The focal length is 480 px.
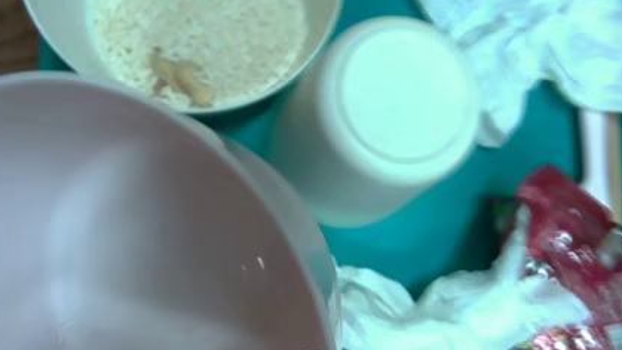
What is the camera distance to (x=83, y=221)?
128 mm

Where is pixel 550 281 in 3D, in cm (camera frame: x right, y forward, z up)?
(11.1, 21.5, -4.9)

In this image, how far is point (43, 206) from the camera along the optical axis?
123 mm

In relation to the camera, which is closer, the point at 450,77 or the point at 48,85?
the point at 48,85

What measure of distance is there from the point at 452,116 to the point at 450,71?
15 millimetres

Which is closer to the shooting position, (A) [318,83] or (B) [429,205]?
(A) [318,83]

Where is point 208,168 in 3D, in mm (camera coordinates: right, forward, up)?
(-25, 120, 1)

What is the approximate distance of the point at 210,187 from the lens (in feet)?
0.399

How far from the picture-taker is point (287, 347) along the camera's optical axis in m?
0.124

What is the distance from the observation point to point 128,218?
0.127m

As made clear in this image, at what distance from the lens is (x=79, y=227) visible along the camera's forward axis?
128mm

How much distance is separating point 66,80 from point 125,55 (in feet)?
0.449

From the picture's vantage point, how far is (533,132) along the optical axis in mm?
256

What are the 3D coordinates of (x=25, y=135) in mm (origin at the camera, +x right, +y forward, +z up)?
(-61, 107, 8)

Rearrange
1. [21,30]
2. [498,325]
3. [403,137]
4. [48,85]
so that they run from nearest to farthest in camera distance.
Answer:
[48,85], [403,137], [498,325], [21,30]

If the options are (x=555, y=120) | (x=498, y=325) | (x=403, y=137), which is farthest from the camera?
(x=555, y=120)

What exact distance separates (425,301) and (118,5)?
18.7 centimetres

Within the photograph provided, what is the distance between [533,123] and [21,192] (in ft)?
0.780

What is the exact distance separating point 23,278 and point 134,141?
4.6 cm

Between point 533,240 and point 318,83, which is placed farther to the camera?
point 533,240

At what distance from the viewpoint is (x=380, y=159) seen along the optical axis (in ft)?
0.498

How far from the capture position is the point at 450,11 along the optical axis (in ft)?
0.812

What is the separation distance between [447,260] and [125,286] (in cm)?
16.0
